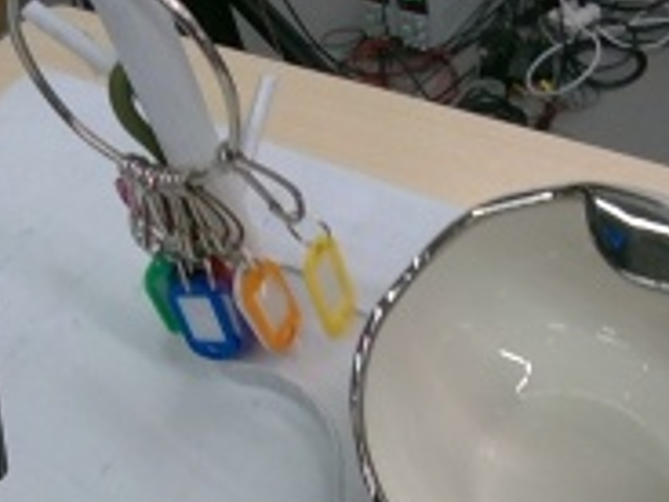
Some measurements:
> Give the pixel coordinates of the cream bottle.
I'd need a view that shows the cream bottle, and this one doesn't.
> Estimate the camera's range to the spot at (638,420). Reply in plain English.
I'd estimate 276 mm.
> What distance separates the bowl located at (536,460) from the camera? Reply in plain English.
The depth is 281 mm.
